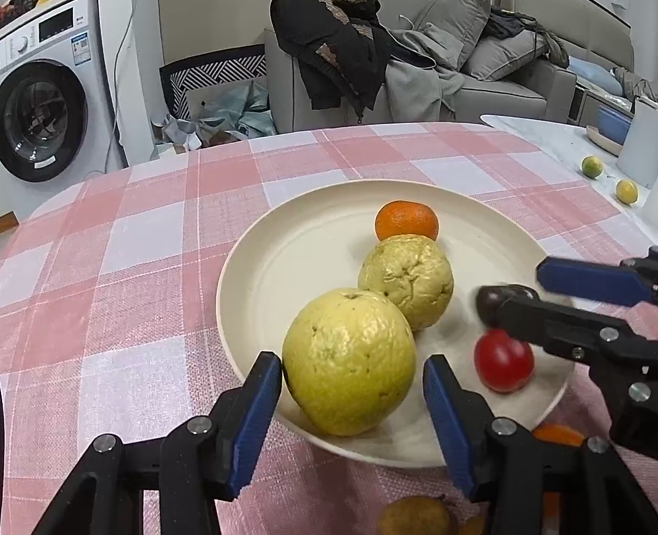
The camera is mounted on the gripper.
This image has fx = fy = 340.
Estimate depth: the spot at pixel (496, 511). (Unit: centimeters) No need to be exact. about 5 cm
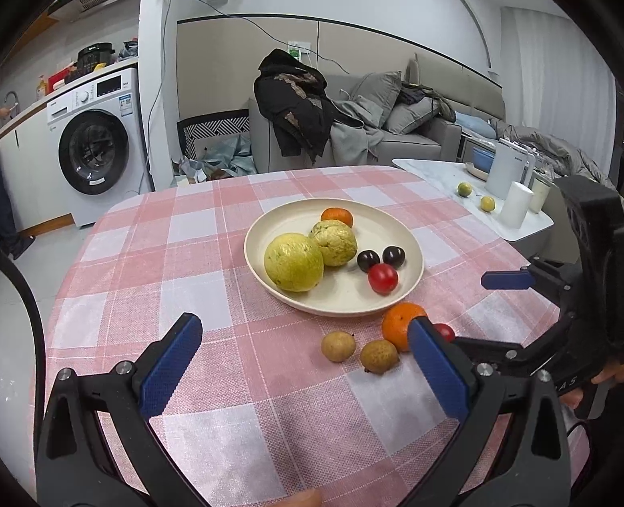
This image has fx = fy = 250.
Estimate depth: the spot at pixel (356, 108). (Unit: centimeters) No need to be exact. about 118 cm
